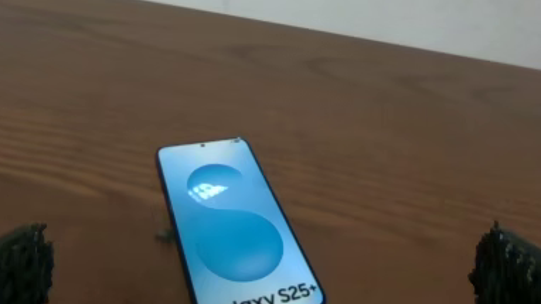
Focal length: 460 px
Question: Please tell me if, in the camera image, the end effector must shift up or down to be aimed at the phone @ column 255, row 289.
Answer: down

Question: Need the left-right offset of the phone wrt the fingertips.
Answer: left 6 mm

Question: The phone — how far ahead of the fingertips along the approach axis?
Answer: 116 mm

